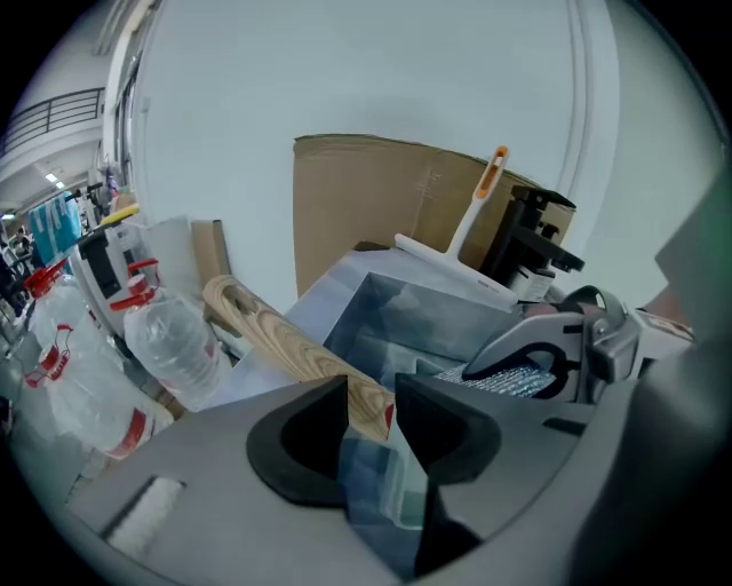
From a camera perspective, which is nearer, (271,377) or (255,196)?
(271,377)

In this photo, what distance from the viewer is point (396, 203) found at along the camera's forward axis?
31.1 cm

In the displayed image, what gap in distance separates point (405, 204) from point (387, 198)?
37 mm

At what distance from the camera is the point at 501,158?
209mm

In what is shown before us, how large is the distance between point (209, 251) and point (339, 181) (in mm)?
572

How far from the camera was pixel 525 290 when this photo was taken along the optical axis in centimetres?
22.3

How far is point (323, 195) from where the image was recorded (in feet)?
1.124

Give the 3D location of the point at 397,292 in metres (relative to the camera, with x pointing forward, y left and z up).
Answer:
(0.250, -0.043, 0.000)

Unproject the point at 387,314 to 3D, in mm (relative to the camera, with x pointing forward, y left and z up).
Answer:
(277, -31, -36)

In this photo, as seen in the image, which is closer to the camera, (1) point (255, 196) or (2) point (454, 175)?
(2) point (454, 175)

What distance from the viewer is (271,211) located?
40.7 centimetres

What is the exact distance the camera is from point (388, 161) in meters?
0.277

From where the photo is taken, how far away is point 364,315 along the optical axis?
0.290 meters

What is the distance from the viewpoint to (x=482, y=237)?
0.950 ft

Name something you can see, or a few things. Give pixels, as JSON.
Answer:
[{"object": "white wall", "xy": [342, 69]}]

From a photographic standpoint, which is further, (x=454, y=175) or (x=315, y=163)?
(x=315, y=163)

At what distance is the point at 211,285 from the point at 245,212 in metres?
0.498

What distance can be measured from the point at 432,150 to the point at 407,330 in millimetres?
323
